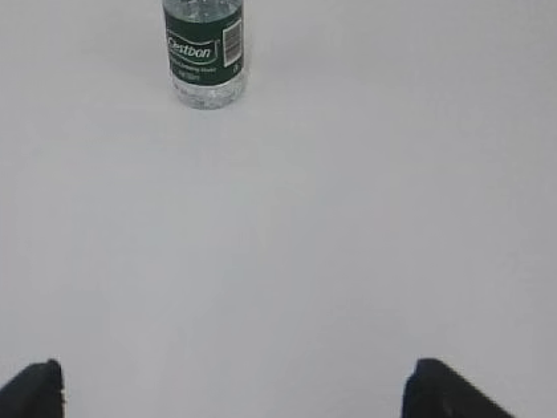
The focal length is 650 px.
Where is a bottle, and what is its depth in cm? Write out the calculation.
Pixel: (202, 33)
Edges: (165, 31), (244, 27)
Span in pixels = sqrt((244 - 165)^2 + (31 - 27)^2) = 79 px
Real span: about 5.7 cm
Depth = focal length * real span / span in pixels = 650 * 5.7 / 79 = 46.9 cm
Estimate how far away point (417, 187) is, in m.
0.450
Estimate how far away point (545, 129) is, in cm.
48.2
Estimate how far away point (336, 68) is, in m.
0.537
